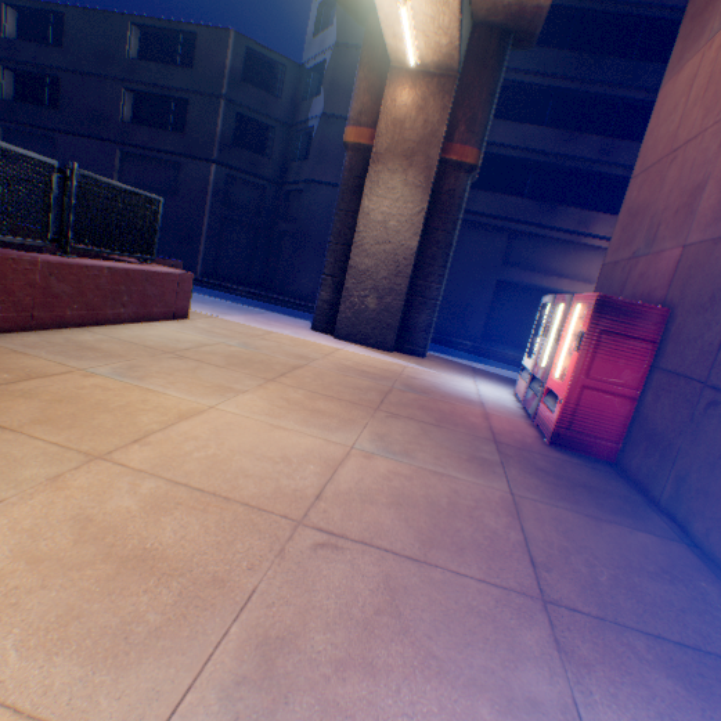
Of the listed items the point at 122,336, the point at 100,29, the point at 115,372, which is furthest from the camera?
the point at 100,29

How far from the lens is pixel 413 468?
4054 mm

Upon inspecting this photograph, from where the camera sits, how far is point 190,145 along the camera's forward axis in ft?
75.0

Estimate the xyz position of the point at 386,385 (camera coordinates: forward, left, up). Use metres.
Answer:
(7.20, -0.43, -0.42)

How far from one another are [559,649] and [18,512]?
9.45 feet

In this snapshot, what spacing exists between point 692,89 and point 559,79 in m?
15.6

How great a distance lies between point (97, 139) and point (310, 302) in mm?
14337

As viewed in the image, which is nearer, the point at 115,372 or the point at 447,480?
the point at 447,480

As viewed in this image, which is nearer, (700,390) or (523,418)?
(700,390)

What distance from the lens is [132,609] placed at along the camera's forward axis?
187cm

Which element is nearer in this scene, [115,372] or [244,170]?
[115,372]

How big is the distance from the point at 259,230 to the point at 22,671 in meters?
25.3

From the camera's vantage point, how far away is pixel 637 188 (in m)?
7.57

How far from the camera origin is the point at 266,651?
1.81 metres

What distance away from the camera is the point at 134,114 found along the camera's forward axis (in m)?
24.0

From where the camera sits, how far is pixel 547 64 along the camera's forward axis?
1922 cm

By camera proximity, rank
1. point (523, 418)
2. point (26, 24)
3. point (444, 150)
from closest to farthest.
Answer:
1. point (523, 418)
2. point (444, 150)
3. point (26, 24)

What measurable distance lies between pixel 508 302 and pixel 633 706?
926 inches

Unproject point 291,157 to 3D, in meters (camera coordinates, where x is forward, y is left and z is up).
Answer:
(24.04, 3.69, 10.83)

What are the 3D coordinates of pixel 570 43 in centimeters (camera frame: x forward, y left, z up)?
(1905, -888, 1333)

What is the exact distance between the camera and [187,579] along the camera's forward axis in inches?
83.1

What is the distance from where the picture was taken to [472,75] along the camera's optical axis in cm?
991

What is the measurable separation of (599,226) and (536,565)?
67.2 ft
